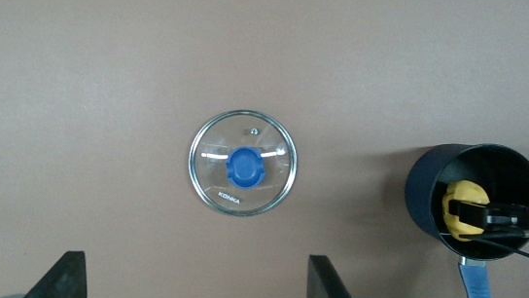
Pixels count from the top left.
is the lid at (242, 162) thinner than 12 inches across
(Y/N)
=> Y
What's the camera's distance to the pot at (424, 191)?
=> approximately 55.6 centimeters
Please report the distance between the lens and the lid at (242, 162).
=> approximately 56.2 centimeters
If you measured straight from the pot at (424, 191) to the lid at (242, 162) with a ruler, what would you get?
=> approximately 27.3 centimeters
